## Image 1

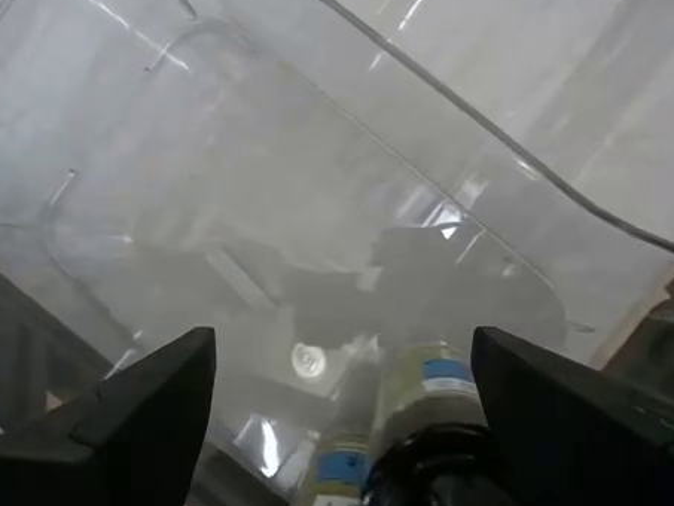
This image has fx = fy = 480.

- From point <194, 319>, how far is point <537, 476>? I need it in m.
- 0.179 m
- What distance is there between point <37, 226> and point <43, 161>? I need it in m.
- 0.034 m
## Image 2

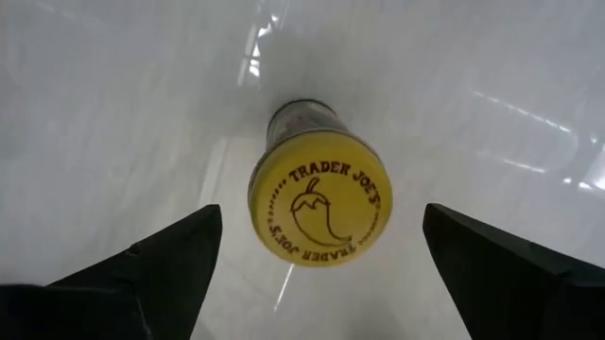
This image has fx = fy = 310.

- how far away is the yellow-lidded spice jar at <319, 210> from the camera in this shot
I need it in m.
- 0.097 m
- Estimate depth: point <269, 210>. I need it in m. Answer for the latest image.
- 0.096 m
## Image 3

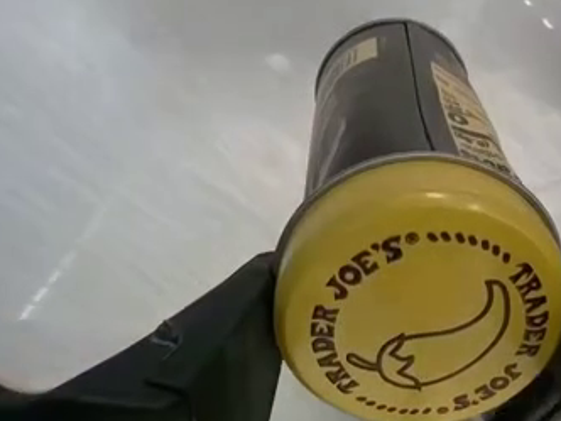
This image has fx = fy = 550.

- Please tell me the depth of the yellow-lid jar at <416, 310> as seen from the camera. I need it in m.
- 0.083 m
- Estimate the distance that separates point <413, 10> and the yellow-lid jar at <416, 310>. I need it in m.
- 0.174 m
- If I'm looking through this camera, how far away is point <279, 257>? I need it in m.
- 0.092 m
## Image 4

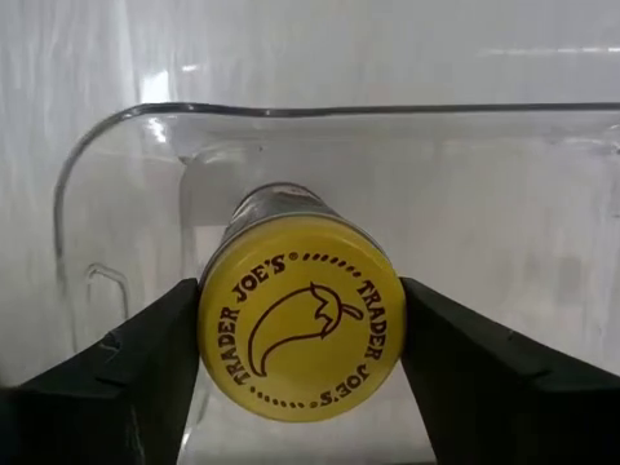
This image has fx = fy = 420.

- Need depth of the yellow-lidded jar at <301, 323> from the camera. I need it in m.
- 0.093 m
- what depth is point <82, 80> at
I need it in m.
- 0.184 m
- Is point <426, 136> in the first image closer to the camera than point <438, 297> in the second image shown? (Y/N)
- Y
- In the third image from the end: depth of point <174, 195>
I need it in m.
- 0.218 m
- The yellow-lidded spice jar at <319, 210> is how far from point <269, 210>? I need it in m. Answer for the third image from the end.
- 0.016 m
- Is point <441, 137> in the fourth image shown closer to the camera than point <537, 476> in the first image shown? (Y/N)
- N
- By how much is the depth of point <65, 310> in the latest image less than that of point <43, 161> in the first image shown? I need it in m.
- 0.032 m
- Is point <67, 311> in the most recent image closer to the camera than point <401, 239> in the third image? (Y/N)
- N
